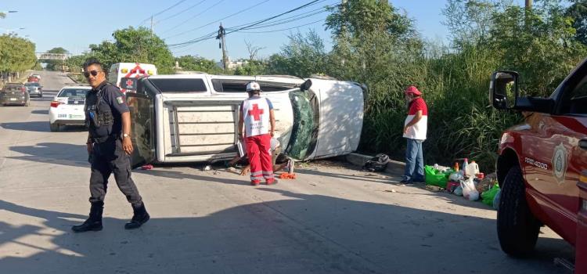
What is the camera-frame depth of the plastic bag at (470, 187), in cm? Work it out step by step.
Edges: (465, 179), (473, 200)
Real span across the line of sight ≈ 31.5 cm
Span in pixels = √((473 − 465)² + (200 − 179)²) = 22 px
Focal length ≈ 520 px
Distance from the camera = focal length × real span ÷ span in pixels = 520 × 31.5 ÷ 22 = 744.5 cm
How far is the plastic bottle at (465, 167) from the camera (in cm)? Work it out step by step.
Edges: (465, 157), (464, 177)
Real span across the line of sight ≈ 28.8 cm
Span in pixels = √((465 − 464)² + (177 − 157)²) = 20 px
Distance from the camera = focal length × real span ÷ span in pixels = 520 × 28.8 ÷ 20 = 748.8 cm
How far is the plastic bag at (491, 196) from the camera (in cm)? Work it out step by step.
Edges: (496, 182), (485, 204)
Real span across the line of sight ≈ 31.3 cm
Span in pixels = √((496 − 485)² + (204 − 182)²) = 25 px
Distance from the camera = focal length × real span ÷ span in pixels = 520 × 31.3 ÷ 25 = 651.0 cm
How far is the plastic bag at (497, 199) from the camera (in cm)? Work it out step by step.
Edges: (498, 188), (495, 209)
Real span across the line of sight ≈ 23.9 cm
Span in pixels = √((498 − 495)² + (209 − 188)²) = 21 px
Distance from the camera = focal length × real span ÷ span in pixels = 520 × 23.9 ÷ 21 = 591.8 cm
